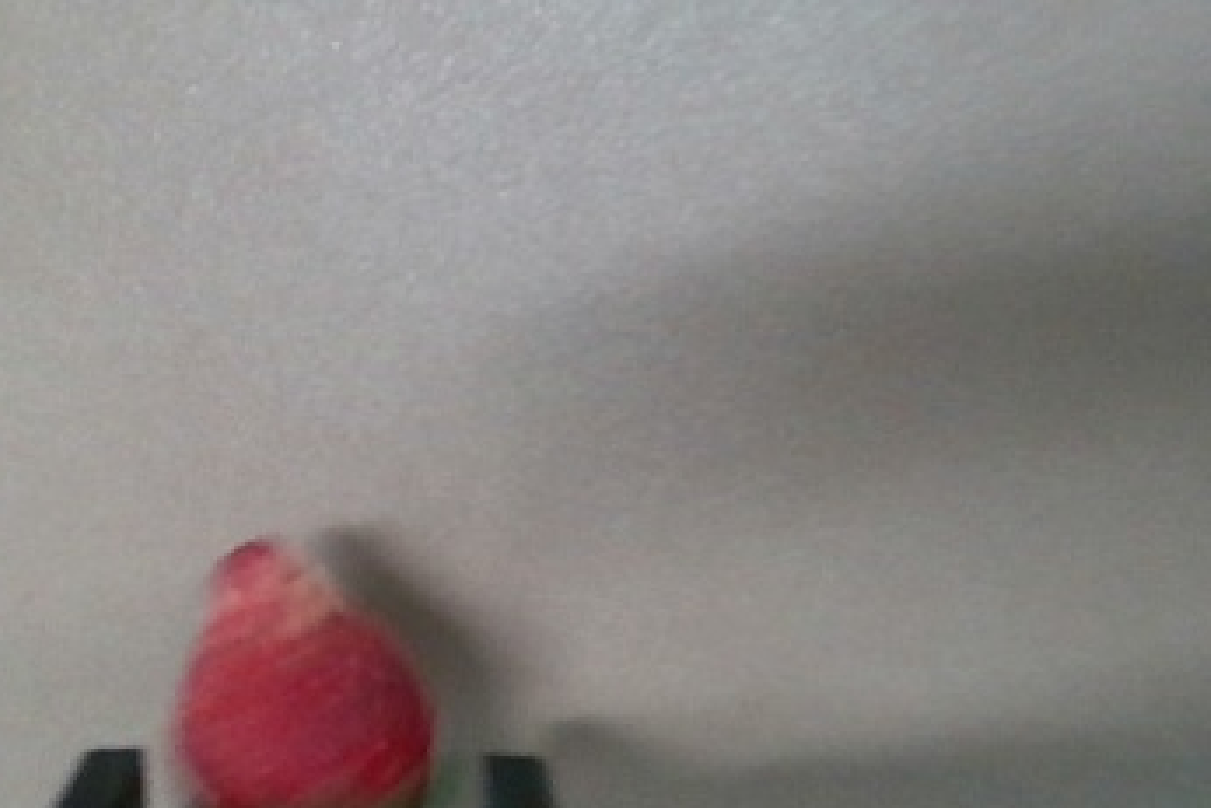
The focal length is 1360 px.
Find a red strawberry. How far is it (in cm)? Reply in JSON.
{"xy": [302, 725], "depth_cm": 15.4}
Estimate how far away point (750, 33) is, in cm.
14.9
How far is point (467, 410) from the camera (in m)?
0.166
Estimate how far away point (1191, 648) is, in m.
0.142
